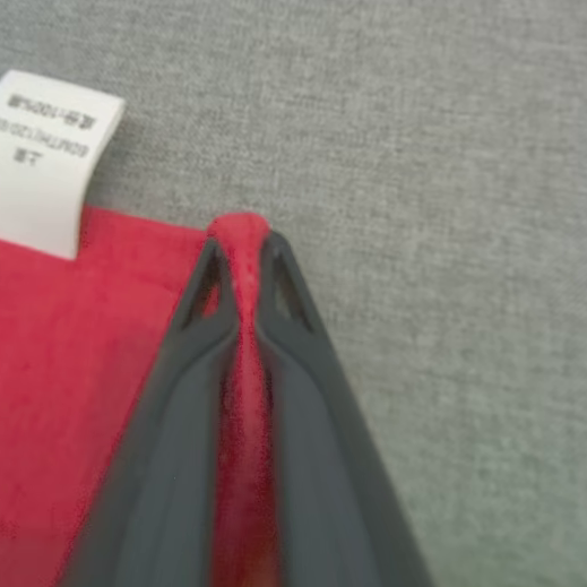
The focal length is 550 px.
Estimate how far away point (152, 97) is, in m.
0.113
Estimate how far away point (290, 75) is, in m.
0.116
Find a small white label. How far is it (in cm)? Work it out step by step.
Position in the image: (45, 123)
Edge pixels: (6, 240), (58, 81)
Size in the image = √((58 - 6)² + (240 - 81)²) = 167 px
Physical size ≈ 3.0 cm
Depth = focal length · physical size / size in the image = 550 · 3.0 / 167 = 9.9 cm
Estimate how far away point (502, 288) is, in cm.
9.8
